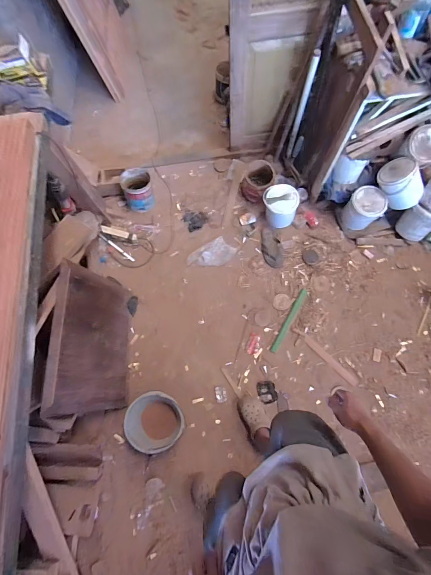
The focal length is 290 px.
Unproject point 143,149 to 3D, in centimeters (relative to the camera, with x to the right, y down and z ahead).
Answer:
(-59.3, -113.8, 237.9)

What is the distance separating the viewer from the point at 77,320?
4.077 feet

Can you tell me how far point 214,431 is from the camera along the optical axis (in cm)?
144.4

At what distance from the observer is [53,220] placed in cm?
149.1

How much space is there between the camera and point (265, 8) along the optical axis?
1.24m

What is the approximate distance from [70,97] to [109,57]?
445mm

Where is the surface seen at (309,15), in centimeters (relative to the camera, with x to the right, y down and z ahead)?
(42.0, -121.2, 128.1)

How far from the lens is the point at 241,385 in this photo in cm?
149.9

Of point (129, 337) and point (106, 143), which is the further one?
point (106, 143)

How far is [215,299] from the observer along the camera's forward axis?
1.66 metres

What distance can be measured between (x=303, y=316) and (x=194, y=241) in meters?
0.79

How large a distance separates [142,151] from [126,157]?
5.46 inches

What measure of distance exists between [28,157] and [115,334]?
0.86m

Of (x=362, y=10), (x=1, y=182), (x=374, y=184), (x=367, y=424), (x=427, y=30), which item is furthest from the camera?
(x=374, y=184)

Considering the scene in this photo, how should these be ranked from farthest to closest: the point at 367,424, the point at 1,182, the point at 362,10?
the point at 362,10 → the point at 1,182 → the point at 367,424

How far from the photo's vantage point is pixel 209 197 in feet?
6.19

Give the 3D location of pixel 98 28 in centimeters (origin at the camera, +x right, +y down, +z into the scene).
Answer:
(-86.6, -191.6, 212.8)

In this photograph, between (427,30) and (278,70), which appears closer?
(427,30)

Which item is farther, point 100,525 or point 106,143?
point 106,143

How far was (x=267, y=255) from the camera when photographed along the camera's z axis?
176.3 centimetres

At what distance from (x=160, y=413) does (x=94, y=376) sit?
35.7 centimetres

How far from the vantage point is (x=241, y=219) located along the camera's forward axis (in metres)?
1.82

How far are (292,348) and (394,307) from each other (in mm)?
647
